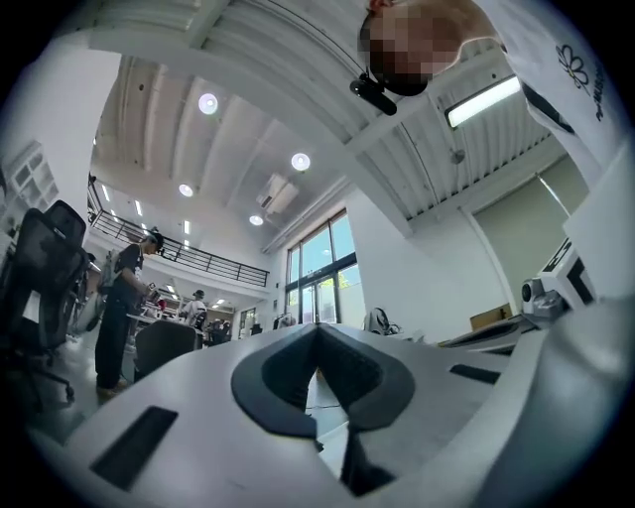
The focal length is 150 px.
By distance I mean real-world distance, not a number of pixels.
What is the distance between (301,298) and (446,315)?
4003 mm

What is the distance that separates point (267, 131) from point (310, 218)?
3.157 metres

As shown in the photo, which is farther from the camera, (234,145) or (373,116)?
(234,145)

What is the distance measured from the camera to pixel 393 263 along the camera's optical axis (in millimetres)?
2626

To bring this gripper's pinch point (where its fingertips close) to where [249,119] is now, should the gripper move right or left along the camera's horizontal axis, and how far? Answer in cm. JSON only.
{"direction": "left", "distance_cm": 196.5}

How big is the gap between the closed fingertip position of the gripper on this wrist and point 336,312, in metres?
3.846

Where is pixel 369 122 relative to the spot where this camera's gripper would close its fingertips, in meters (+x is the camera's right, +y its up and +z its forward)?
(0.542, 1.370, 1.085)

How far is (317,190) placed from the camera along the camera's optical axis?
540.9cm

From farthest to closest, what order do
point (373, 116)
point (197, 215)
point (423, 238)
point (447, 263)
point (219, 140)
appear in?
point (197, 215) → point (219, 140) → point (423, 238) → point (447, 263) → point (373, 116)

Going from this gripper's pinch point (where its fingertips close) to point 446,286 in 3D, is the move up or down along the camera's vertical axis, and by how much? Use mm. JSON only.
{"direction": "down", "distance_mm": 474}

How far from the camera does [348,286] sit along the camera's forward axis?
3.656 meters

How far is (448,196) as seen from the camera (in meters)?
1.951

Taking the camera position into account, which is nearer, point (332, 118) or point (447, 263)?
point (332, 118)

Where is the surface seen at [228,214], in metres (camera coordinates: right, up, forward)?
(-3.892, 1.651, 6.077)

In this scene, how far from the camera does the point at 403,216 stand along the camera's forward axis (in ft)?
7.422

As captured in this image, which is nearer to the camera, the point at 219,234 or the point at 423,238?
the point at 423,238

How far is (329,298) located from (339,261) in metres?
1.046

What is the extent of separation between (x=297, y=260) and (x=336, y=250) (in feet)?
6.600

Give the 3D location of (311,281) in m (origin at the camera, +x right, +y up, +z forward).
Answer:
(-0.143, -0.949, 4.695)

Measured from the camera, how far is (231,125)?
11.232 ft

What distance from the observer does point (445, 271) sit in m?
1.882

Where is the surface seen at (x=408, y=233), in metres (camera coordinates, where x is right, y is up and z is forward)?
(1.689, 0.326, 2.465)

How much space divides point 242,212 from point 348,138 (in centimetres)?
617.0

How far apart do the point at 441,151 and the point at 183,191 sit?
670.2 cm

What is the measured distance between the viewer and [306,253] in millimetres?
5512

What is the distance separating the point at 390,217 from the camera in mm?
2141

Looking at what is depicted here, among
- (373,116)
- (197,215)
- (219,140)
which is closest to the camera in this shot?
(373,116)
